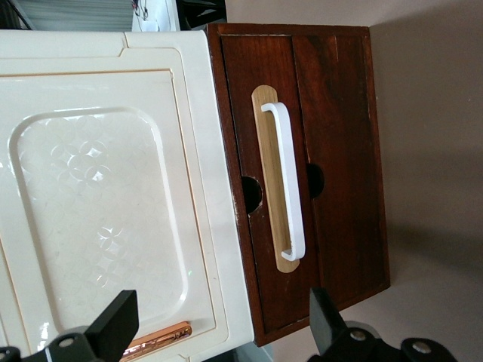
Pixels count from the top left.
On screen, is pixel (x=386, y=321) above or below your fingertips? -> below
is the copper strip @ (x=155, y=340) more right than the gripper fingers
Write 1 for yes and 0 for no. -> 0
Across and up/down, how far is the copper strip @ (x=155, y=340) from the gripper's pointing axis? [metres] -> 0.073 metres to the left, then 0.117 metres down
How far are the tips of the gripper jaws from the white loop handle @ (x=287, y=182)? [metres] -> 0.148 metres
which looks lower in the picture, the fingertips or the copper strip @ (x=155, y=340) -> the copper strip @ (x=155, y=340)
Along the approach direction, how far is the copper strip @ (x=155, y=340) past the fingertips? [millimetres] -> 102 millimetres
